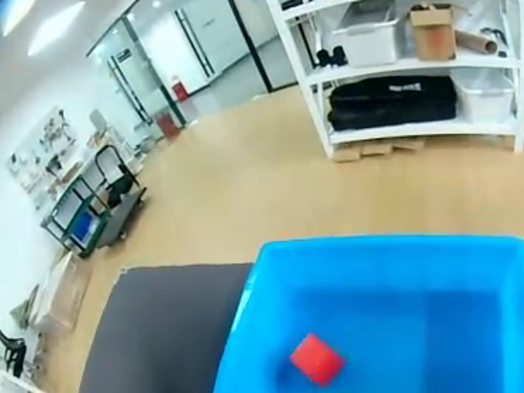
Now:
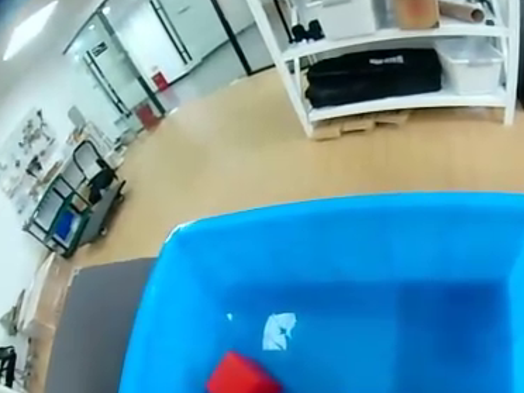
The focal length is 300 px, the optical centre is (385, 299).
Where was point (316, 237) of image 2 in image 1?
[377, 265]
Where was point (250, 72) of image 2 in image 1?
[270, 89]
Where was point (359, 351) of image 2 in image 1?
[400, 342]
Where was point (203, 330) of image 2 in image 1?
[279, 326]
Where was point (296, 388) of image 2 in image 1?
[354, 367]
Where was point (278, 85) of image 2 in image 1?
[300, 104]
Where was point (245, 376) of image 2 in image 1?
[323, 356]
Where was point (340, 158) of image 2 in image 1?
[359, 180]
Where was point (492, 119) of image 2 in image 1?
[503, 146]
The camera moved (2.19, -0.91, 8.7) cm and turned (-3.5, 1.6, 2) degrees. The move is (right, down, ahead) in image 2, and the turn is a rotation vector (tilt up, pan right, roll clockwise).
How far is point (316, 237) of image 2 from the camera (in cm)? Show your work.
In image 1: (377, 265)
Lens distortion: small
Without the rotation = (377, 265) rotated by (3.5, -1.6, -2) degrees = (367, 247)
Parallax in x = 367 - 316 = 51 px
Pixels from centre = 367 - 385 = -18 px
Depth = (focal length × move right - pixels from centre × move ahead) / parallax = (300 × 2.19 - (-18) × 8.7) / 51 = (657 - (-156.6)) / 51 = 813.6 / 51 = 16.0 cm
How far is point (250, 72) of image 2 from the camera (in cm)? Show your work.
In image 1: (270, 89)
Lens distortion: too large to triangulate
Depth by eye ≈ 216.8 cm
